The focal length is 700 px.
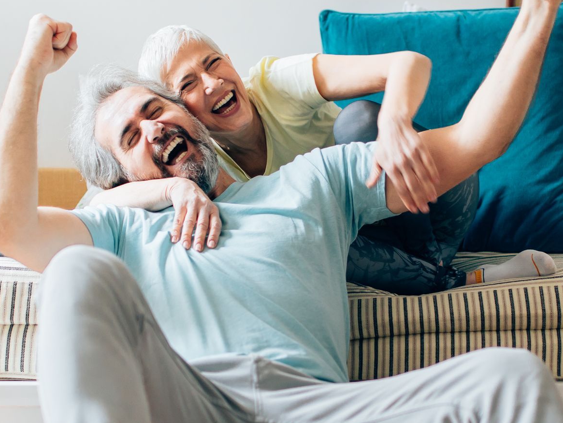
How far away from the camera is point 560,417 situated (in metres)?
0.75

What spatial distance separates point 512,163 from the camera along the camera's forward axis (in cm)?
176

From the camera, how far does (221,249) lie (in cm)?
111

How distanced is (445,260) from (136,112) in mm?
712

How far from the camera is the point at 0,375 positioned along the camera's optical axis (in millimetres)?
1333

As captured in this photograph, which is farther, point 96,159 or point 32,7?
point 32,7

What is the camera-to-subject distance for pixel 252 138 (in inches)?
62.9

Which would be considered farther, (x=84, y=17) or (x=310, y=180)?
(x=84, y=17)

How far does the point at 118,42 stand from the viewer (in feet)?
7.06

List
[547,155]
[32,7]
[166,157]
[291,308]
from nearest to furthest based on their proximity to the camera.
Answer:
[291,308] → [166,157] → [547,155] → [32,7]

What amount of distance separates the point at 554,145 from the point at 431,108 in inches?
12.7

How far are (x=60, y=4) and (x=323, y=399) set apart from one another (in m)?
1.68

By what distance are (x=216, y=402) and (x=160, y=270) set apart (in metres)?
0.27

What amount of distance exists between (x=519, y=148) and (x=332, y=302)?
34.9 inches

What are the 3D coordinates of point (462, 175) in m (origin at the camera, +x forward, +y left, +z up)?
(1.16, -0.30, 0.06)

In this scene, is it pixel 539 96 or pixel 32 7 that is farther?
pixel 32 7

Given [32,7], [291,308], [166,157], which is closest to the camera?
[291,308]

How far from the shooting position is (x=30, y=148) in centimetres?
109

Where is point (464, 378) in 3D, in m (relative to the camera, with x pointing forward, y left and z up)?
(0.81, -0.21, -0.19)

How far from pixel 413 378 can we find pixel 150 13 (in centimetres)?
162

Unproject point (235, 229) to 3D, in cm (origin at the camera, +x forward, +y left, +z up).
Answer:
(117, 8, -3)

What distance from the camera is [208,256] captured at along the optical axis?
3.60 ft

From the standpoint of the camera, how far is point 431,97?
1823 millimetres
